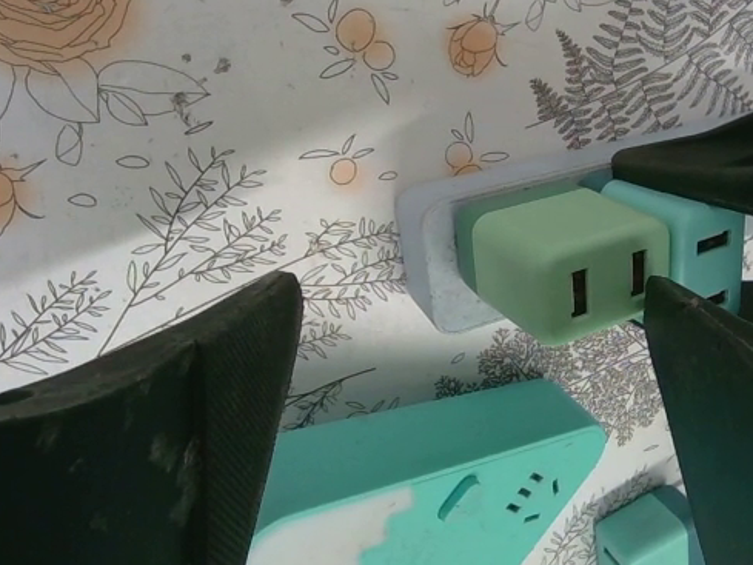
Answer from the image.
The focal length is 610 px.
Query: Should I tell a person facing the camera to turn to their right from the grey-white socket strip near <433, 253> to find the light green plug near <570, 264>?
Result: no
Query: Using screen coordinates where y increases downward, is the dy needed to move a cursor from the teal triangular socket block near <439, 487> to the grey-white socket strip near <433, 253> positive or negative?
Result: negative
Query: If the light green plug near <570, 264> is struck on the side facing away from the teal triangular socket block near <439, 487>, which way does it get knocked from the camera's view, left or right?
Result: left
